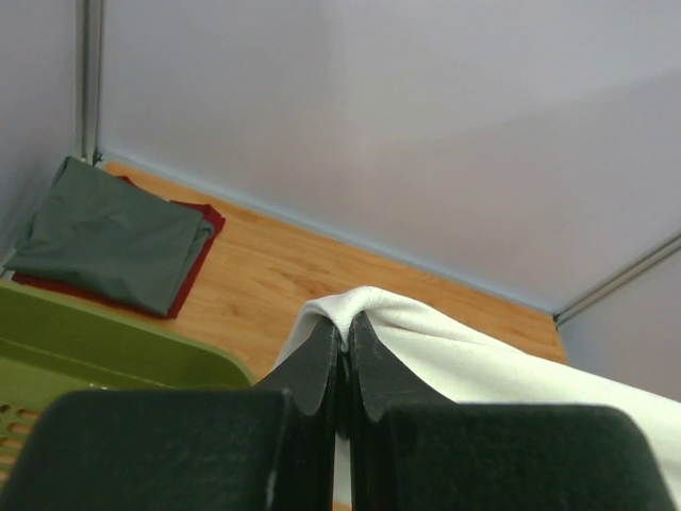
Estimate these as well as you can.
<question>I want to know how far the surface at (303, 16) is from the camera. (in cm) Digits only.</question>
<answer>60.4</answer>
<question>Looking at this photo, is the surface at (315, 134) or the surface at (568, 273) farther from where the picture was taken?</question>
<answer>surface at (568, 273)</answer>
<question>Estimate the distance between the camera and the surface at (102, 39). (in cm) Digits only.</question>
<answer>63.4</answer>
<question>Checking: how far is the surface at (52, 42) from my camera right now in cm? Digits only.</question>
<answer>55.2</answer>
<question>Let me check the distance from the surface at (315, 134) to the surface at (568, 273). (in cm) Digits only.</question>
<answer>71.2</answer>
<question>What's the distance to the surface at (310, 274) from the camera position in cm? Digits only.</question>
<answer>81.9</answer>
<question>Could you estimate how far the surface at (643, 295) is from the camera in cm? Digits only.</question>
<answer>95.9</answer>
<question>Distance of the surface at (643, 295) relative to the surface at (102, 39) in cm? Digits only.</question>
<answer>119.5</answer>
